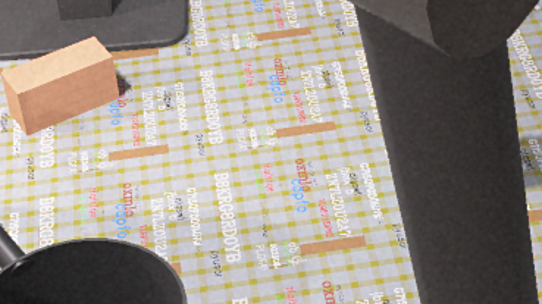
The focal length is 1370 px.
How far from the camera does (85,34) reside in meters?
1.478

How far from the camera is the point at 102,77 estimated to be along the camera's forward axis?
4.520 ft

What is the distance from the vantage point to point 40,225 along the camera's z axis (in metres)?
1.268

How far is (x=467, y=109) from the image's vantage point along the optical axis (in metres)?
0.613

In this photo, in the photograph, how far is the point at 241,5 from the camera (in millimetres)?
1518

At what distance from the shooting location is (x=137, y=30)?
4.848 ft

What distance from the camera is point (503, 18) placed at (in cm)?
56.6
